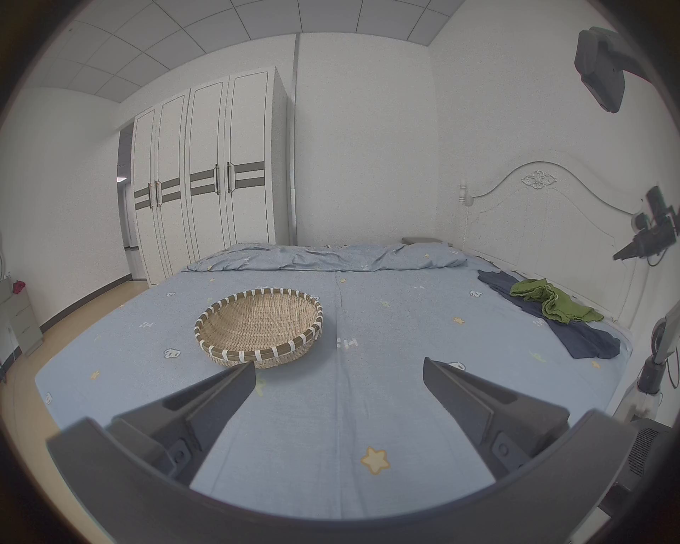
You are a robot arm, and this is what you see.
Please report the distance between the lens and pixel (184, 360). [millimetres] 303 mm
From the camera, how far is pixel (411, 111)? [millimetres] 1486 mm
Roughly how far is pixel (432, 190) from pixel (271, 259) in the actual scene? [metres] 1.829 m
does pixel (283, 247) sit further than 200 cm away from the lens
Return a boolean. False
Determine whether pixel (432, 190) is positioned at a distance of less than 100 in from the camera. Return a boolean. True
